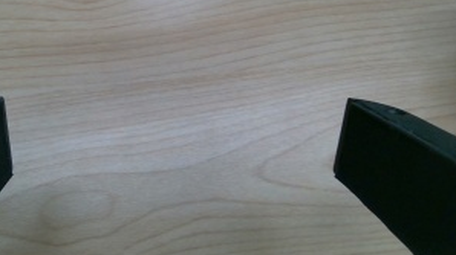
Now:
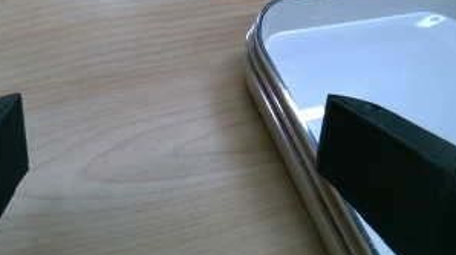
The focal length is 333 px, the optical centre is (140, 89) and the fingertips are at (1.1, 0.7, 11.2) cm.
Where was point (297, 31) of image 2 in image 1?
out of view
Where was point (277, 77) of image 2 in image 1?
out of view
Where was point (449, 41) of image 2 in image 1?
out of view
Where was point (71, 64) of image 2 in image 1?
[289, 52]
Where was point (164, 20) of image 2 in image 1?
[374, 11]
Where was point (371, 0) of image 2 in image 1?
out of view
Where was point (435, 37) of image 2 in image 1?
out of view
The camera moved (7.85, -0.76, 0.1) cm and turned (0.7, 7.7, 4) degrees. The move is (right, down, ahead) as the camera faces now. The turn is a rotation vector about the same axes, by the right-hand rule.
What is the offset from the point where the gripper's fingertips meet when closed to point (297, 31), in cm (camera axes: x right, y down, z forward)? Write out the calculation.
Match in image 1: out of view, so can't triangulate
Depth ≈ 18.1 cm
Right of the camera = (x − centre x) × depth ÷ focal length = (297 − 140) × 18.1 ÷ 333 = 8.5 cm
Down from the camera = (y − centre y) × depth ÷ focal length = (31 − 89) × 18.1 ÷ 333 = -3.2 cm
Offset = (right, down, depth) − fingertips = (8.5, -3.2, 18.1) − (1.1, 0.7, 11.2) = (7.4, -3.9, 6.9) cm
Between the fingers? no
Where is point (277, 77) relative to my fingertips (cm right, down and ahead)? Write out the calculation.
Match in image 1: out of view, so can't triangulate
Depth ≈ 13.2 cm
Right of the camera = (x − centre x) × depth ÷ focal length = (277 − 140) × 13.2 ÷ 333 = 5.4 cm
Down from the camera = (y − centre y) × depth ÷ focal length = (77 − 89) × 13.2 ÷ 333 = -0.5 cm
Offset = (right, down, depth) − fingertips = (5.4, -0.5, 13.2) − (1.1, 0.7, 11.2) = (4.3, -1.2, 2.0) cm
Between the fingers? no
